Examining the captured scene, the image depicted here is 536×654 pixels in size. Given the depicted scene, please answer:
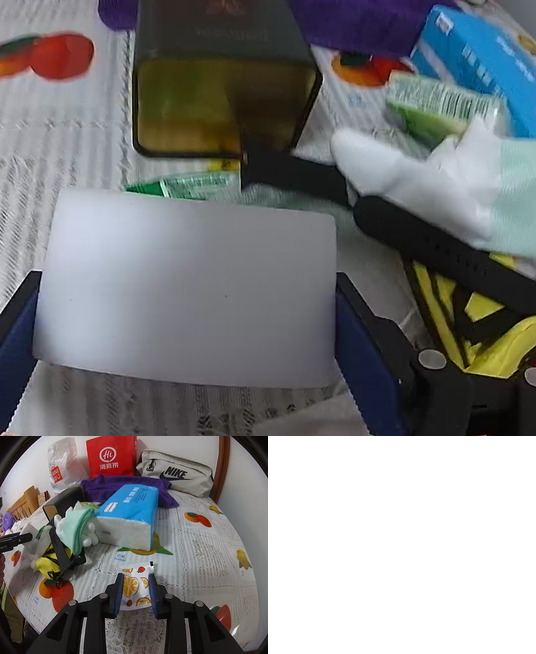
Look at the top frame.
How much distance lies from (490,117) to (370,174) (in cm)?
7.6

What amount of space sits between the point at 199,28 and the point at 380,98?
0.16m

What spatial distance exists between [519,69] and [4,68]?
1.142 feet

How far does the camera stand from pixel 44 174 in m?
0.17

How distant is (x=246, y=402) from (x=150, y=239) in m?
0.08

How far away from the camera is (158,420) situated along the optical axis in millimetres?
126

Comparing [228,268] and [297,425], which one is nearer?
[228,268]

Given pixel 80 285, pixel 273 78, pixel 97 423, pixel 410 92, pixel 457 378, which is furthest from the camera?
pixel 410 92

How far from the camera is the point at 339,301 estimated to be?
0.361 ft

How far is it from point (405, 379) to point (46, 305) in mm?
89

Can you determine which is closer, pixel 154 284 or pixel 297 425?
pixel 154 284

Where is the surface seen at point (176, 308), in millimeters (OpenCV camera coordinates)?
(-23, 24, 100)

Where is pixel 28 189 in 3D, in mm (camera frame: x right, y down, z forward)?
(-107, -11, 159)

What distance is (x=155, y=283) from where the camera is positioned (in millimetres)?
101

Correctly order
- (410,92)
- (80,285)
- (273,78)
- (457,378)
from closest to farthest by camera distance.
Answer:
1. (457,378)
2. (80,285)
3. (273,78)
4. (410,92)

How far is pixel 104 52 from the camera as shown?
222mm

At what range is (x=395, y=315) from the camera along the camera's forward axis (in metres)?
0.17

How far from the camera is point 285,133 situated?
19.3 centimetres

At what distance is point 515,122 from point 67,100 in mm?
267

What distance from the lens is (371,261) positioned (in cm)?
17.7

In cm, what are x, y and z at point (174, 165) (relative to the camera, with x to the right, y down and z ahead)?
(-4.5, -2.6, 18.9)

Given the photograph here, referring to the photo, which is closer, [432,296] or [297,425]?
[297,425]

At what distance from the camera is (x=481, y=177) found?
6.80 inches
